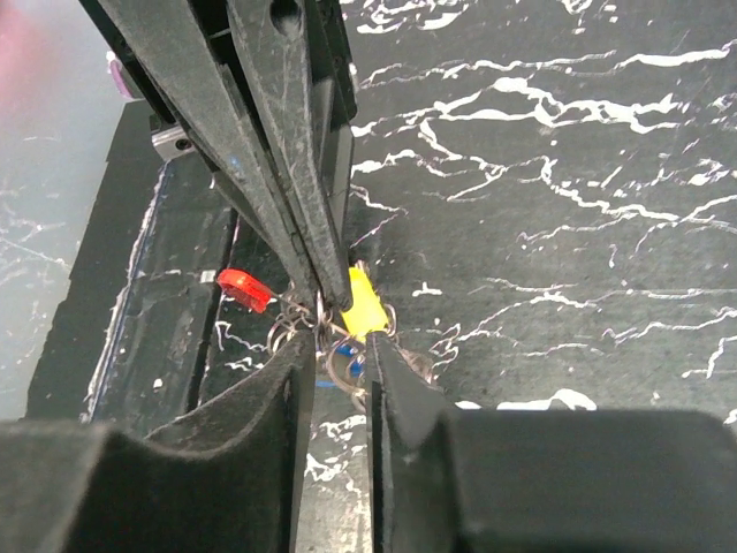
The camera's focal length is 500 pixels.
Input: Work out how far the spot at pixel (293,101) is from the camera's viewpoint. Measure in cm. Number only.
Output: 13
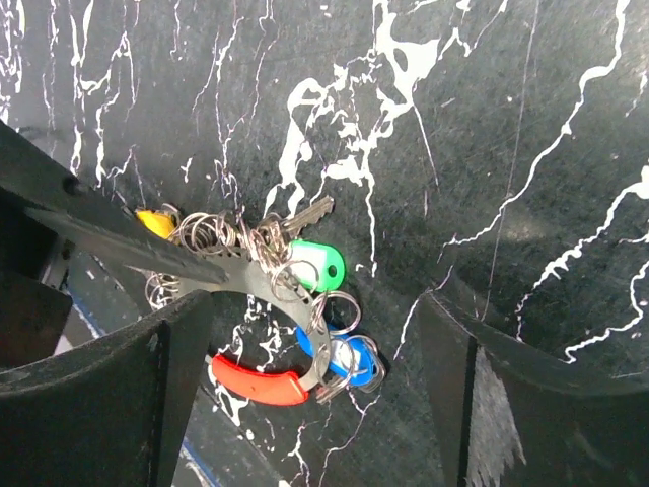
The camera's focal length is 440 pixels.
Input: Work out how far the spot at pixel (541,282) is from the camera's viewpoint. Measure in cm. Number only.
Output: 15
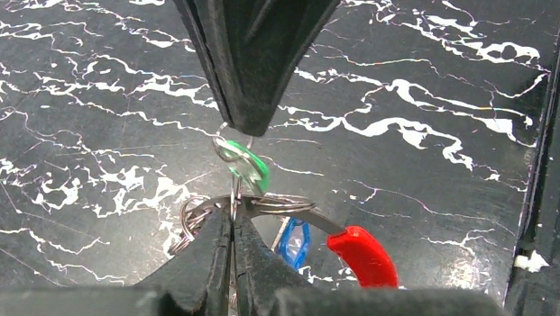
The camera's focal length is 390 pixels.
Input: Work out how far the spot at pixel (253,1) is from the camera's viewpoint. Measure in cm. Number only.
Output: 12
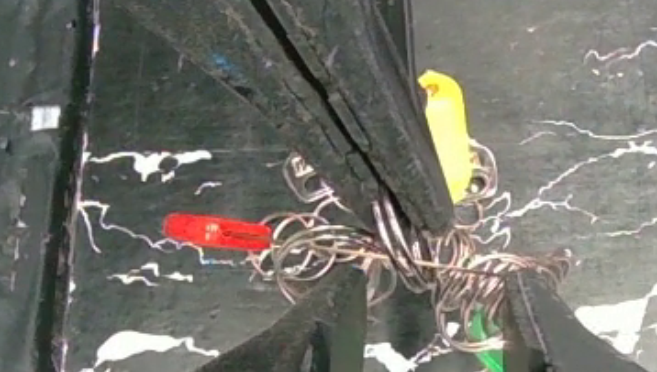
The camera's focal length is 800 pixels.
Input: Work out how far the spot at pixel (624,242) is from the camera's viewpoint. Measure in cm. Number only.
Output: 27
